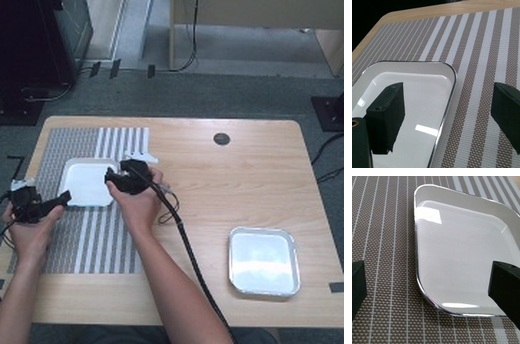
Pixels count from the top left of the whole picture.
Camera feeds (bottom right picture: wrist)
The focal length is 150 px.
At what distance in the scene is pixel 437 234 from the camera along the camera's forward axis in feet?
0.56

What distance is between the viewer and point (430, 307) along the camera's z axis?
0.404 ft

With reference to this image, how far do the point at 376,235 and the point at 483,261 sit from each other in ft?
0.39

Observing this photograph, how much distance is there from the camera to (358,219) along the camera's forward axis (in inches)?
5.48

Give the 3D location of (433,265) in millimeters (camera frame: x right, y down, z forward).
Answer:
(-3, 5, 146)

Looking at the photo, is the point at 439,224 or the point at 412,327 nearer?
the point at 412,327

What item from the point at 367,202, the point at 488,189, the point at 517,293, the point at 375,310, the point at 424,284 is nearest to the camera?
the point at 517,293

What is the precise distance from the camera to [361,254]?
0.401 ft

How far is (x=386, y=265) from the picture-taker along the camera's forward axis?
12.7 centimetres

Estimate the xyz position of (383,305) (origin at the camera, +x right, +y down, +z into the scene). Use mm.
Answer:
(-40, 34, 109)

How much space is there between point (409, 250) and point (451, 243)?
0.05m

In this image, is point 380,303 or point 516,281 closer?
point 516,281

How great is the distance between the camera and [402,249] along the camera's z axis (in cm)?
14.1

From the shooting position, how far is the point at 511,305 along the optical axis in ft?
0.27

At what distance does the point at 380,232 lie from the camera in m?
0.14

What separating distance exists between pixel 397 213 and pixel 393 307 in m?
0.10

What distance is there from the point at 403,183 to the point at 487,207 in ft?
0.39
